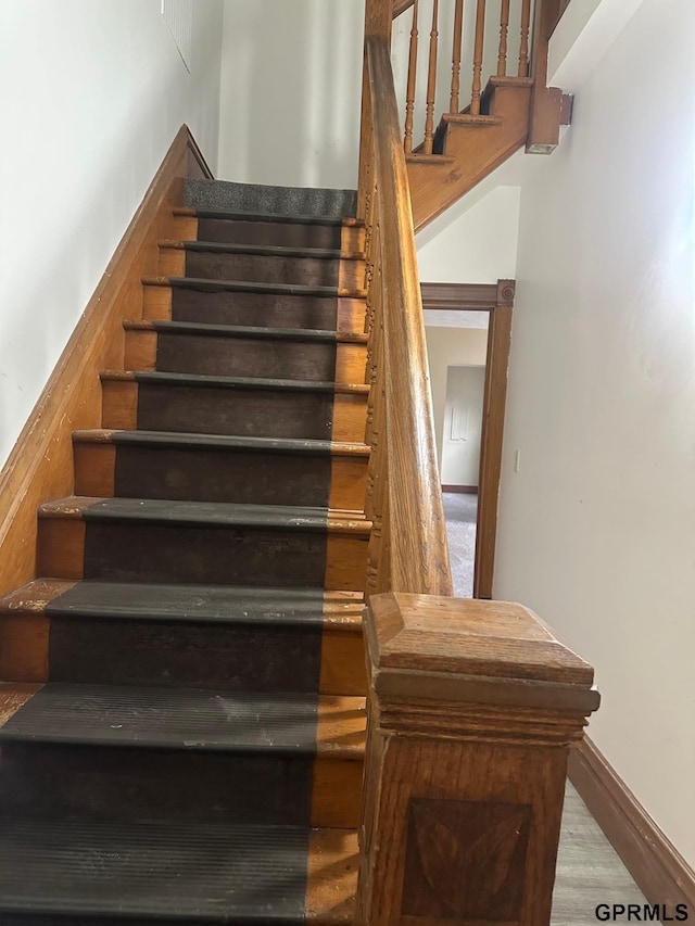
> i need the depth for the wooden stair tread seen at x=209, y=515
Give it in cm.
about 219.2cm
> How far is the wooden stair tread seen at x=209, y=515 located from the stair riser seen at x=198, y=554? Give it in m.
about 0.115m
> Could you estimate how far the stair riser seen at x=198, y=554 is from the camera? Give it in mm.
about 2191mm
